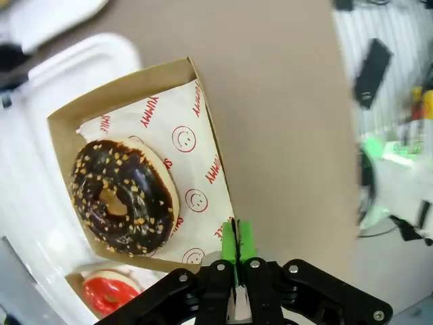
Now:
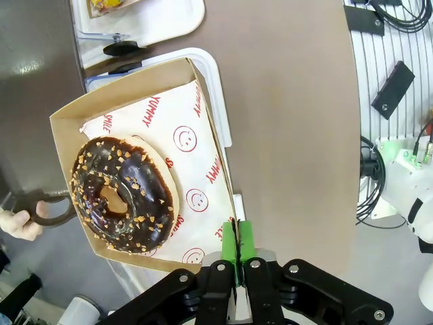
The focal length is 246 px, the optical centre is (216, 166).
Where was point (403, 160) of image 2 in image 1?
[393, 154]
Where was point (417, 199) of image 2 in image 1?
[426, 198]
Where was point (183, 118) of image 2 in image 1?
moved
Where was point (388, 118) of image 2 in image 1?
[370, 108]
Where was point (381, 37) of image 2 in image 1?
[351, 12]
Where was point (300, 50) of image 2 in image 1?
[264, 22]
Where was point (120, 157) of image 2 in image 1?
moved
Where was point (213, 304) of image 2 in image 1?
on the gripper
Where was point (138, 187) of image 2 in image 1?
moved
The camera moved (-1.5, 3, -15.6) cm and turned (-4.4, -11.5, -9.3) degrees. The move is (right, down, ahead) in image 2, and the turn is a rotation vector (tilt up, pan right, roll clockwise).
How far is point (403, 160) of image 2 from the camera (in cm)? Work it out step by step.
Match in image 1: (393, 154)
Lens distortion: too large to triangulate
Depth by eye ≈ 50.5 cm
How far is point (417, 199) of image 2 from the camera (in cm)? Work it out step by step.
Match in image 1: (426, 198)
Lens distortion: too large to triangulate
Depth by eye ≈ 40.5 cm
